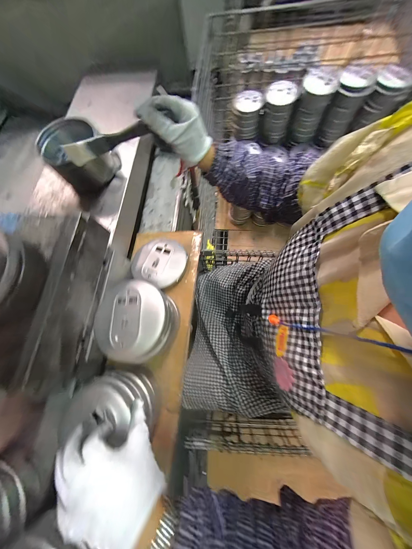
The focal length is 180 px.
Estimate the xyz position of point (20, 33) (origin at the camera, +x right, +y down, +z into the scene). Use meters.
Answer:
(-0.682, -0.884, 0.657)

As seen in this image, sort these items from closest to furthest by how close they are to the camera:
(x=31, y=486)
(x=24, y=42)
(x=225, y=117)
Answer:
(x=31, y=486) < (x=24, y=42) < (x=225, y=117)

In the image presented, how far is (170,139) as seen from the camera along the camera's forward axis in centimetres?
27.3

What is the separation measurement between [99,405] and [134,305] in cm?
15.6

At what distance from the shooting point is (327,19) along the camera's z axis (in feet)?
3.083

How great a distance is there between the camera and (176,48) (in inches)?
29.93

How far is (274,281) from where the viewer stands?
0.965 ft

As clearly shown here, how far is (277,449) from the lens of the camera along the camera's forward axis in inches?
22.25

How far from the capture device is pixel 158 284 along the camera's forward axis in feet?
1.356

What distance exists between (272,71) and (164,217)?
1545mm

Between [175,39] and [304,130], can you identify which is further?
[304,130]

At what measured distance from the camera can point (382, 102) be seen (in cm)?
76.0

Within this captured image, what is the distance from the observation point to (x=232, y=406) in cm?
50.3

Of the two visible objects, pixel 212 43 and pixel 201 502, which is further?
pixel 212 43

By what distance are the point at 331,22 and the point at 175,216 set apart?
1506mm

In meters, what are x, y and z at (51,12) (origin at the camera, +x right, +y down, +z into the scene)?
(-0.551, -0.933, 0.637)

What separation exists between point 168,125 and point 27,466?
57.2 centimetres

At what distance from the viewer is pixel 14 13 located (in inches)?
24.86

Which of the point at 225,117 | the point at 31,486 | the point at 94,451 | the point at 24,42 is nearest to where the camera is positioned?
the point at 94,451

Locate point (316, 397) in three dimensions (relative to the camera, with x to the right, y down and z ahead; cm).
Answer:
(12.1, 13.4, 19.6)

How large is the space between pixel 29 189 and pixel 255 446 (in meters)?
1.173

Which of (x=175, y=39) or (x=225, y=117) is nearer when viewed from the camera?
(x=175, y=39)

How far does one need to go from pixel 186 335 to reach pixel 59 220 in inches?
12.38
